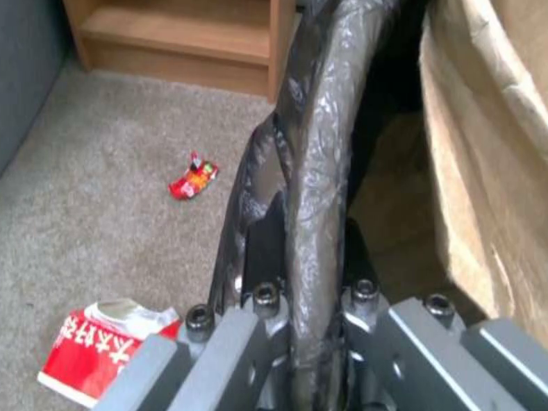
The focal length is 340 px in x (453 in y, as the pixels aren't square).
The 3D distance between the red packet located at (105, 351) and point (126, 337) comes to 2.6 centimeters.
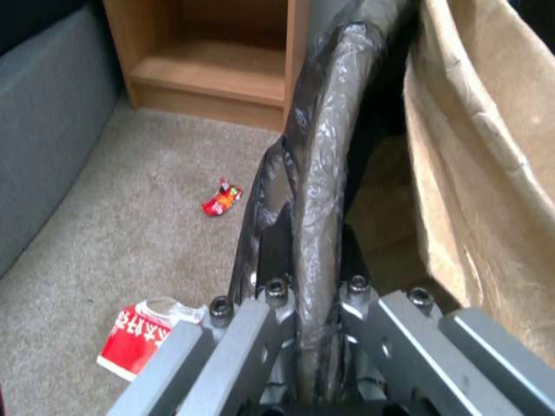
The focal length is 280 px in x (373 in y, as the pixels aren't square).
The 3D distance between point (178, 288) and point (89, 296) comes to 12.7 centimeters.
